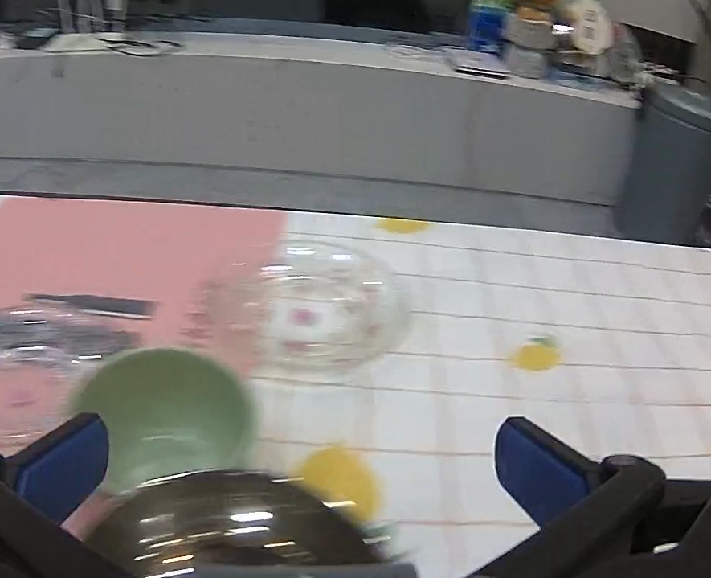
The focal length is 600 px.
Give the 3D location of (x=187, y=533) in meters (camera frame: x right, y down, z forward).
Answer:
(-0.064, 0.095, 0.214)

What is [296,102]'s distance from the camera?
4.782 ft

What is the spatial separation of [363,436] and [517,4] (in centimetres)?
149.6

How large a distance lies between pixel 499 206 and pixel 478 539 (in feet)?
4.371

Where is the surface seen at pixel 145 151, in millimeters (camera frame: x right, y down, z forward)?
(-558, -368, 1511)

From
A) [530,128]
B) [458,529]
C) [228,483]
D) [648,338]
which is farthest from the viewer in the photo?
[530,128]

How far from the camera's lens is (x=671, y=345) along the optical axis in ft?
1.503

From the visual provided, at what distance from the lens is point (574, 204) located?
1620 mm

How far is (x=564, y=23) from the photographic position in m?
1.489

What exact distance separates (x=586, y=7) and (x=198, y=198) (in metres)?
1.191

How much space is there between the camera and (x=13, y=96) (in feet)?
4.566

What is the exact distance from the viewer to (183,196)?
1.407 metres

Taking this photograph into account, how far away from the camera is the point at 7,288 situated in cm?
42.2

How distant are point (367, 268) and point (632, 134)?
132.3cm

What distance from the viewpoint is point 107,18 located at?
1.469 meters

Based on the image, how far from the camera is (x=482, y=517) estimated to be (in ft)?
1.029

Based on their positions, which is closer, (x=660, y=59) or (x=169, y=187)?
(x=169, y=187)

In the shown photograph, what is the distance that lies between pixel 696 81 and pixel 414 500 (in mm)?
1796

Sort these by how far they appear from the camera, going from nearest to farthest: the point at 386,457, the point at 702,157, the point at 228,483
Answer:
the point at 228,483
the point at 386,457
the point at 702,157

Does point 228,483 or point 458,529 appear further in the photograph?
point 458,529

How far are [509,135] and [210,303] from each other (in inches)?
49.57

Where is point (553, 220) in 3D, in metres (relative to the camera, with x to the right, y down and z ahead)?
(0.523, -0.177, 1.525)
